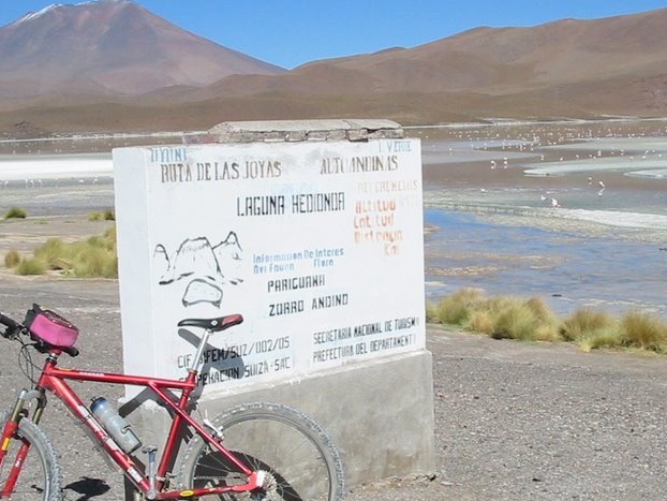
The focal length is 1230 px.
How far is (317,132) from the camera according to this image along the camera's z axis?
20.6 ft

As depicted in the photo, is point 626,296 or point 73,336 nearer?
point 73,336

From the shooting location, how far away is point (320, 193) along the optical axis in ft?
20.2

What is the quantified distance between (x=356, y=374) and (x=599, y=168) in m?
41.4

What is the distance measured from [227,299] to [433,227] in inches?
856

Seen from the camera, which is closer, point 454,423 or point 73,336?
point 73,336

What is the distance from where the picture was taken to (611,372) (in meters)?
10.6

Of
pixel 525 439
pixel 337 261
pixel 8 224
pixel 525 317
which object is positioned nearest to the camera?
pixel 337 261

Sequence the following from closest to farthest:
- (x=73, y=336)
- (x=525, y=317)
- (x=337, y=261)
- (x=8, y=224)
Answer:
(x=73, y=336)
(x=337, y=261)
(x=525, y=317)
(x=8, y=224)

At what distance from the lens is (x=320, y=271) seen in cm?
621

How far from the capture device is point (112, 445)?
5250 millimetres

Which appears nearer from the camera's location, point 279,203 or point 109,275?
point 279,203

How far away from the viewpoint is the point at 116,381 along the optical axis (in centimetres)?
526

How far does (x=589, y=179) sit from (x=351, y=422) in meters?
35.8

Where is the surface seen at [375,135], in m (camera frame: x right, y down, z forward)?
(0.22, -0.60, 6.46)

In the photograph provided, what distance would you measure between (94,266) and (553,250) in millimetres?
8501

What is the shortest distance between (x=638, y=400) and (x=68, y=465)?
164 inches

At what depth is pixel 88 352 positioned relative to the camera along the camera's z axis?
1054cm

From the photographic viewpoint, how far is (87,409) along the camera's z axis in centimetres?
535

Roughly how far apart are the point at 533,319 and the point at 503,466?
23.8 feet

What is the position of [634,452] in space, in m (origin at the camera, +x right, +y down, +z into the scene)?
(1.81, 1.21, 7.30)

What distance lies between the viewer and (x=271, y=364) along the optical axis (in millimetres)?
5984

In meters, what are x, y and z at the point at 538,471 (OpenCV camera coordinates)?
(1.16, 1.24, 6.86)
